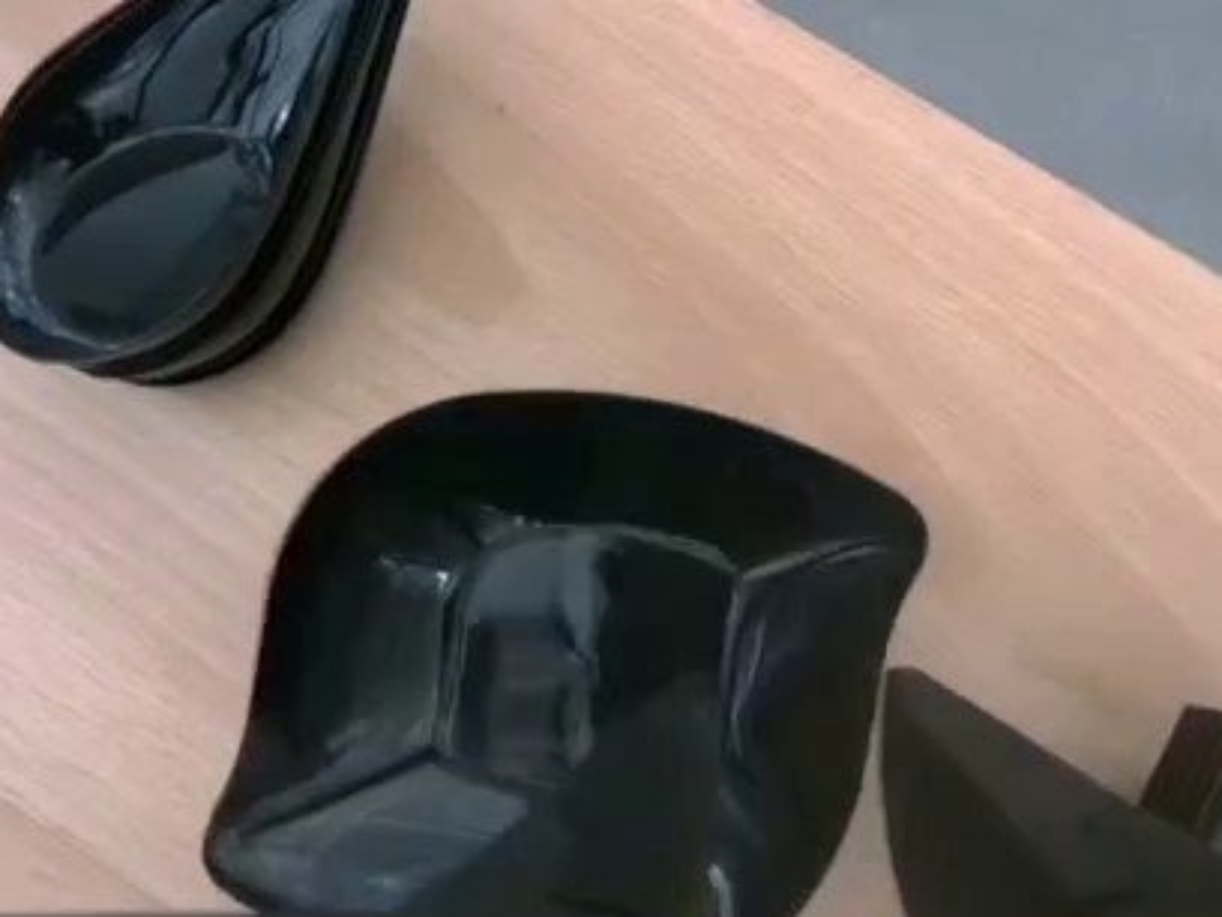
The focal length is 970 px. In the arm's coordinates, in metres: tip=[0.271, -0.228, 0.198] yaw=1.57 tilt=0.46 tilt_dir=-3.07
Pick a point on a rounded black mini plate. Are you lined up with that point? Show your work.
Rounded black mini plate: pixel (525, 675)
Going straight down, the gripper lands at: (794, 698)
Error right in the image ≈ -0.039 m
Error up in the image ≈ 0.003 m
Image right, in the arm's axes = (cos(yaw), sin(yaw)) = (cos(1.57), sin(1.57)) = (0.001, 1.000)
Image up, in the arm's axes = (-sin(yaw), cos(yaw)) = (-1.000, 0.001)
Move = error right * image right + error up * image up = -0.039 * (0.001, 1.000) + 0.003 * (-1.000, 0.001) = (-0.003, -0.039) m
Target = tip + move = (0.271, -0.228) + (-0.003, -0.039) = (0.268, -0.267) m
Length of the move = sqrt((-0.003)^2 + (-0.039)^2) = 0.039 m
Lined up (within 0.02 m)? 0.039 >= 0.02, so no
